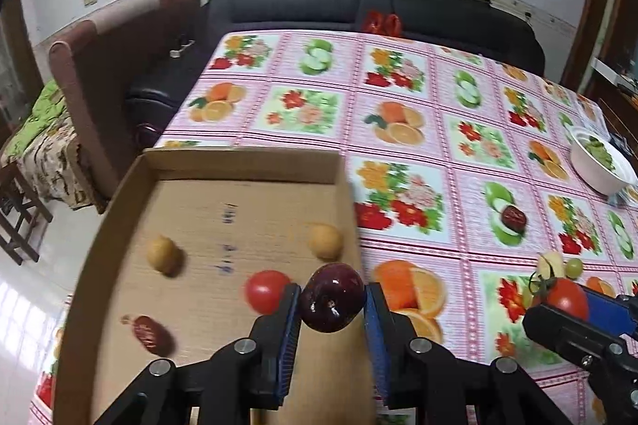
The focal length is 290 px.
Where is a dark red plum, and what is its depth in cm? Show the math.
Pixel: (331, 305)
Endpoints: (305, 324), (357, 272)
Span in the image = √((357 - 305)² + (324 - 272)²) = 74 px
Actual span ≈ 3.0 cm
Distance = focal length × actual span / span in the image = 290 × 3.0 / 74 = 11.8 cm
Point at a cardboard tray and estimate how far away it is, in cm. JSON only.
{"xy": [234, 157], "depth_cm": 25.3}
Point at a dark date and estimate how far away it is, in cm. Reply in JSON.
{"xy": [149, 334], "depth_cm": 15.5}
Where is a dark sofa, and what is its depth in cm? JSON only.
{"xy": [322, 7], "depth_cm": 111.0}
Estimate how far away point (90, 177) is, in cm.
106.0
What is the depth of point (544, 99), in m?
0.418
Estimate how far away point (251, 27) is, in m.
1.191
